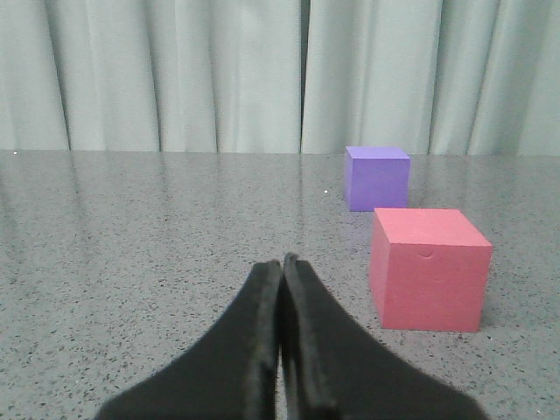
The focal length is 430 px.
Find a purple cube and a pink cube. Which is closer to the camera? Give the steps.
Purple cube: at (376, 171), depth ~ 45.4 cm
Pink cube: at (430, 255), depth ~ 25.5 cm
Compare the depths: 25.5 < 45.4
Answer: pink cube
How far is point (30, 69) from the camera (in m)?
0.69
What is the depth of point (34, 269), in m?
0.35
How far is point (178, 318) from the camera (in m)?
0.28
